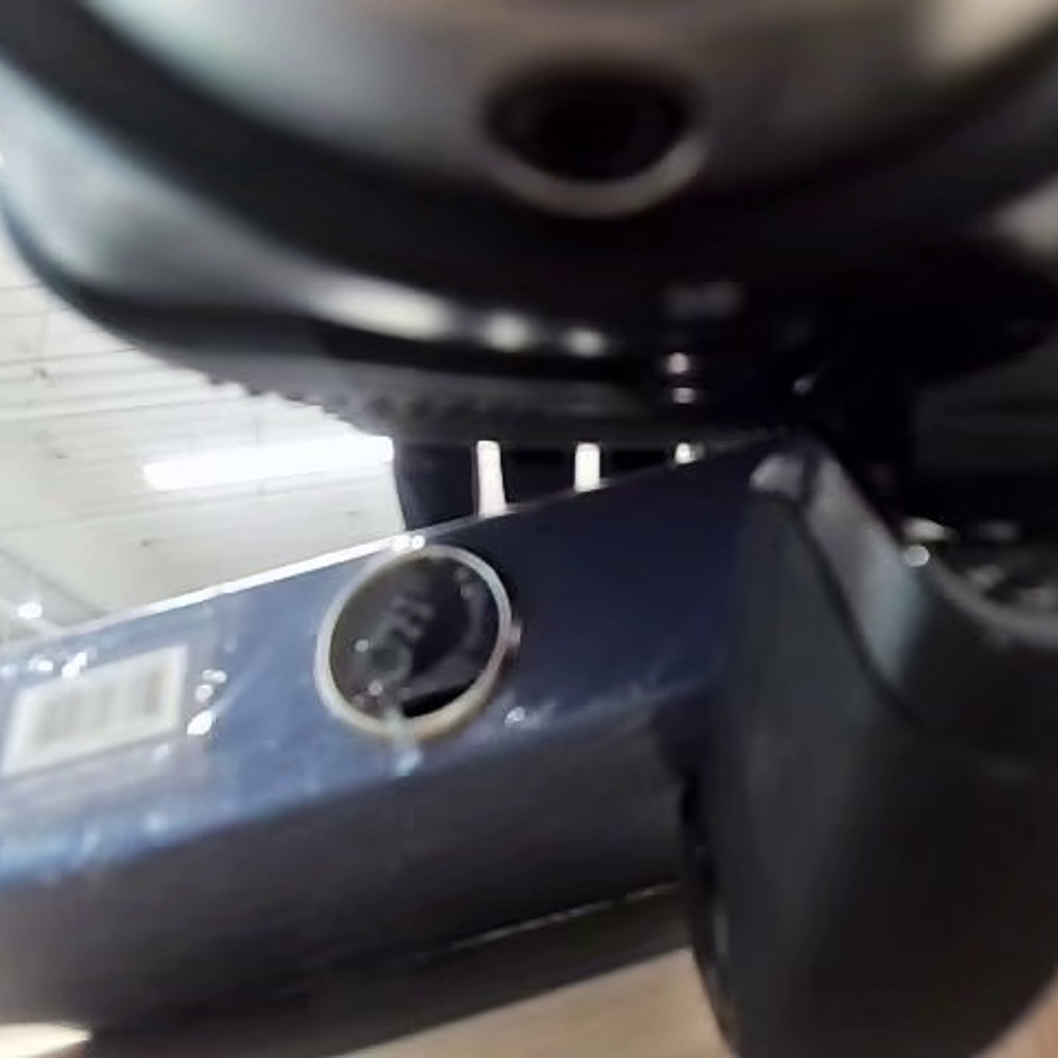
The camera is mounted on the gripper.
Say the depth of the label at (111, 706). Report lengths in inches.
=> 3.0 inches
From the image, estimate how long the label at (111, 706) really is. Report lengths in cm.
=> 2.0 centimetres
